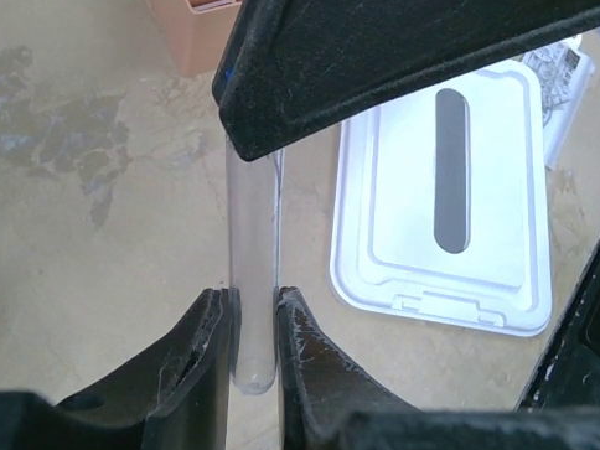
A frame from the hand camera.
Operator: what is distance of point x=195, y=408 to the camera
A. 7.8 centimetres
B. 2.5 centimetres
C. 4.4 centimetres
D. 13.6 centimetres
Robot: A
Operator: By what amount is point x=206, y=393 deeper than point x=103, y=420?
A. 2.4 centimetres
B. 3.8 centimetres
Robot: A
Operator: Depth estimate for point x=388, y=113, please.
A. 26.1 centimetres
B. 13.5 centimetres
C. 97.7 centimetres
D. 50.5 centimetres
Robot: D
Operator: Between point x=423, y=63 and point x=490, y=154, which is nearer the lens?
A. point x=423, y=63
B. point x=490, y=154
Robot: A
Operator: Find the distance between point x=490, y=154 and point x=195, y=408.
A. 49.8 centimetres
B. 107.1 centimetres
Robot: A
Operator: Work out how far point x=251, y=75 is from the camera's viewpoint.
A. 9.9 centimetres
B. 5.4 centimetres
Robot: A
